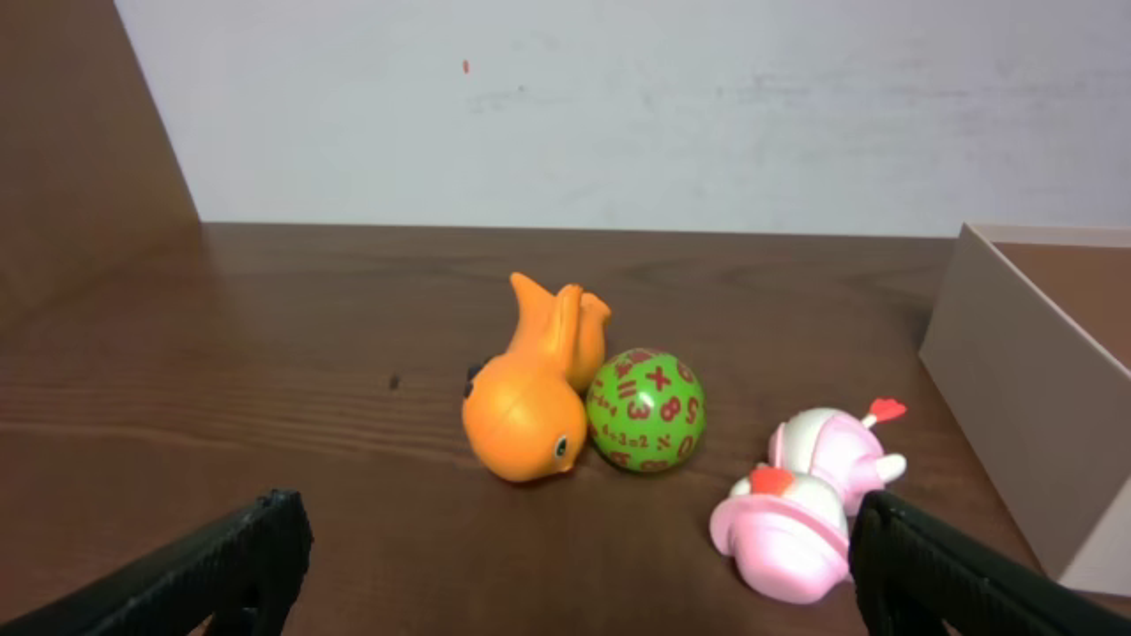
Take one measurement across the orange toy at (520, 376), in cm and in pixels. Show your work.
Actual size ≈ 5.6 cm
Edge pixels: (483, 368), (581, 391)
Size in the image = √((581 - 483)² + (391 - 368)²) = 101 px
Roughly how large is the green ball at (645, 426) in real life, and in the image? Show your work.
Actual size ≈ 6.5 cm
Edge pixels: (645, 348), (645, 470)
Size in the image = 470 - 348 = 122 px
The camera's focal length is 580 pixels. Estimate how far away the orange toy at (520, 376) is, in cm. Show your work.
Distance = focal length · actual size / size in the image = 580 · 5.6 / 101 = 32.2 cm
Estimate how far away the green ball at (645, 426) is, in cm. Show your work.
Distance = focal length · actual size / size in the image = 580 · 6.5 / 122 = 30.9 cm
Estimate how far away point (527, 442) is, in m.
0.292
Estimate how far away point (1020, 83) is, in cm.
50.1
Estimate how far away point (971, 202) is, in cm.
56.0
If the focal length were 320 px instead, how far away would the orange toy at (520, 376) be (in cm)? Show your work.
Distance = focal length · actual size / size in the image = 320 · 5.6 / 101 = 17.7 cm
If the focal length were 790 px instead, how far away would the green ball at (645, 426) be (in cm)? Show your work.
Distance = focal length · actual size / size in the image = 790 · 6.5 / 122 = 42.1 cm
